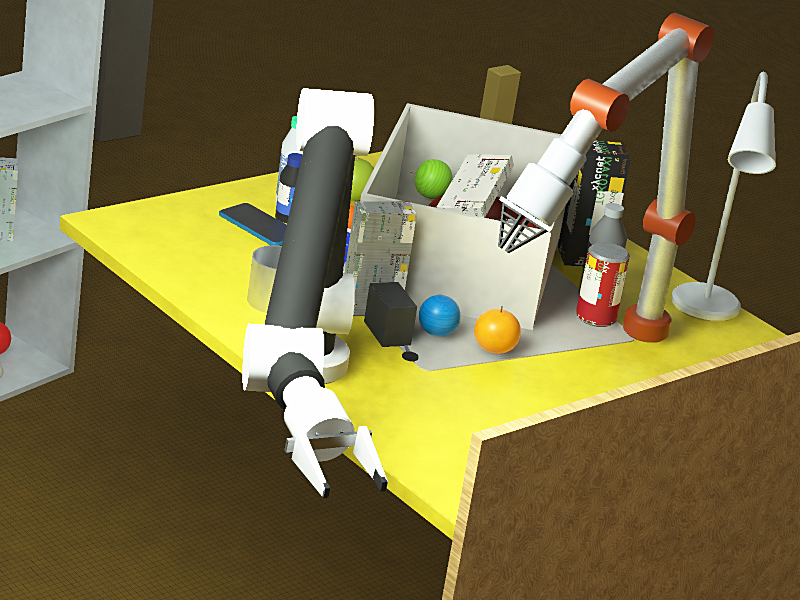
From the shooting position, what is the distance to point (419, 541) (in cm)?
433.6

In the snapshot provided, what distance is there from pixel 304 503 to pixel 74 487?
45.2 centimetres

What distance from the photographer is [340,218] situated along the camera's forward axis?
319.0 cm

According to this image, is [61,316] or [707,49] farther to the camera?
[61,316]

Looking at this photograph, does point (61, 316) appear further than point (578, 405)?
Yes

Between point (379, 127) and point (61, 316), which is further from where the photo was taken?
point (379, 127)

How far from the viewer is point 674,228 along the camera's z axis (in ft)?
11.204

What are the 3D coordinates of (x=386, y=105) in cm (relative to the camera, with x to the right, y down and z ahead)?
(-3.8, -54.9, 627.3)

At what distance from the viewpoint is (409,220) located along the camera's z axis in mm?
3394

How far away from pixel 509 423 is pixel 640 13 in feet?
14.856

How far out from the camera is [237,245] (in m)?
3.615

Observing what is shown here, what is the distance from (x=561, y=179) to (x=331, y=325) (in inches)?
16.32

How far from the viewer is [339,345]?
3.292 meters

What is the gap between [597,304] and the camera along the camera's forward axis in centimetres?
351.2

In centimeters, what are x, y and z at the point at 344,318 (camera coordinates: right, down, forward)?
(-8.0, 2.7, 321.3)

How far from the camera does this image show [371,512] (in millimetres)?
4403

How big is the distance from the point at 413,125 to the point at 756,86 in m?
0.661
